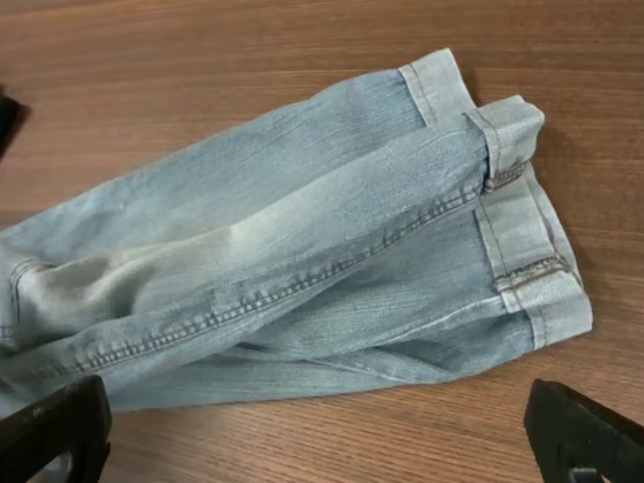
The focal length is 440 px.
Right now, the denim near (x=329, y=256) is 15.8 centimeters from the gripper tips.
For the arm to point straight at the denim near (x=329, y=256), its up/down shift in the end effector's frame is 4.2 centimeters down.
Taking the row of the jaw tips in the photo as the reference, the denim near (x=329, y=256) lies above it.
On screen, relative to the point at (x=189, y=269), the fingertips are lower.
